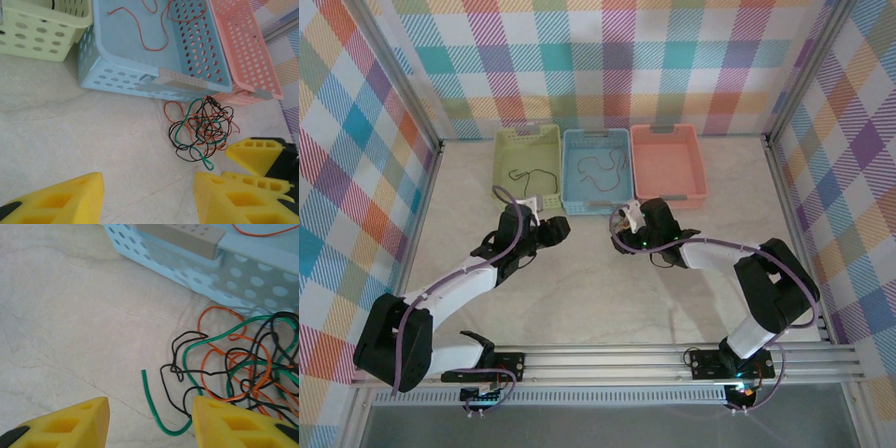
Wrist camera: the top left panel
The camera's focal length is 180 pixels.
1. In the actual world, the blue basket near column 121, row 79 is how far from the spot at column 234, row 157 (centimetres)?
~18.0 centimetres
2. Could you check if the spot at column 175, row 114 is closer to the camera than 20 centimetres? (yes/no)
no
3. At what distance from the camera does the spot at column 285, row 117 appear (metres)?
Roughly 0.664 metres from the viewpoint.
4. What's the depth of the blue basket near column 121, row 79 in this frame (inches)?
It's roughly 8.0 inches from the lens.
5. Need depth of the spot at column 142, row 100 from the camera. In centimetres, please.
The camera is 27.0 centimetres from the spot at column 142, row 100.
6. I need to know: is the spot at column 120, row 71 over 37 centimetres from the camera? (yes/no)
no
